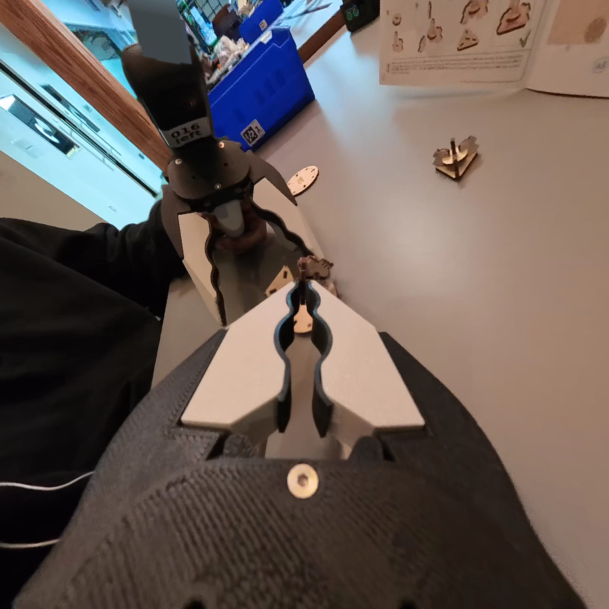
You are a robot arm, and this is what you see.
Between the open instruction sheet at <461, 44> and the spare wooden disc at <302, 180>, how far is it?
195 mm.

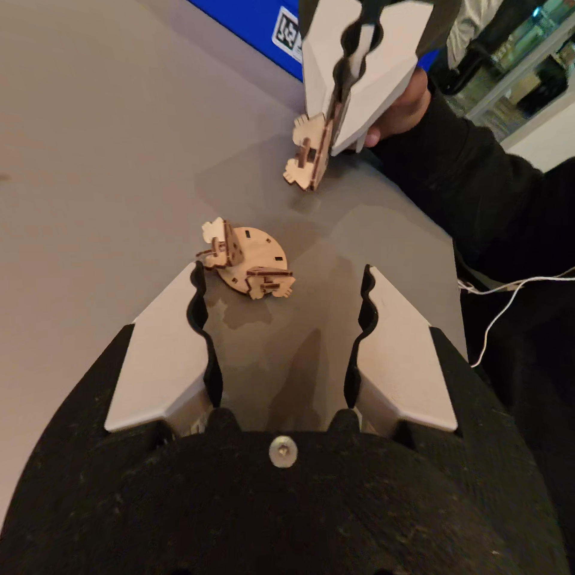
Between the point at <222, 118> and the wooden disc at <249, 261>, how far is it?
152 mm.

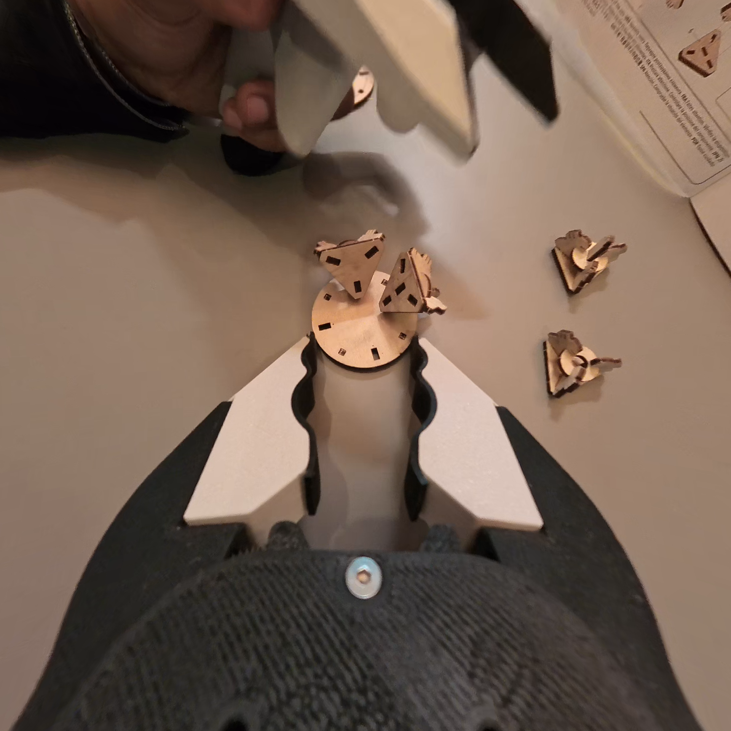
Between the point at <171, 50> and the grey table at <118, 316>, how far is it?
120 mm.

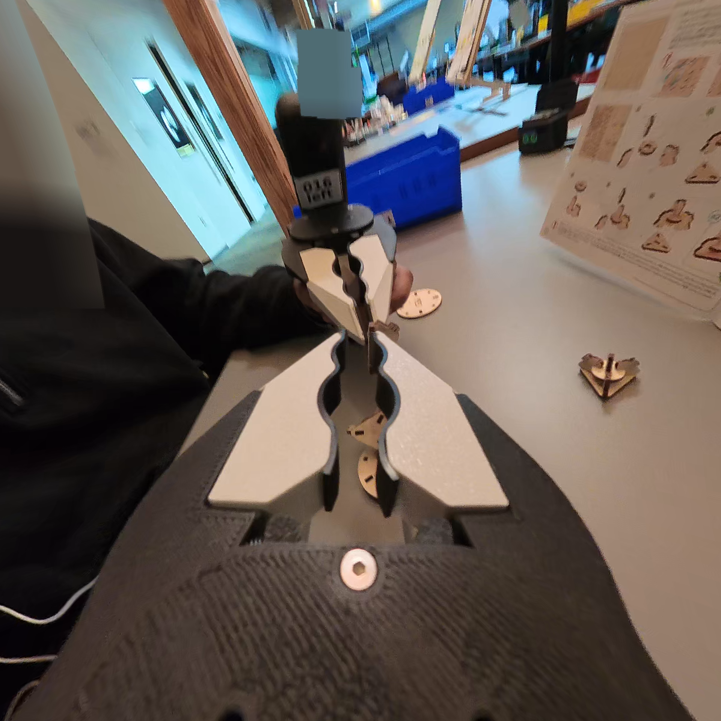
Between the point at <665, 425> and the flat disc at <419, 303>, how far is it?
230 mm.

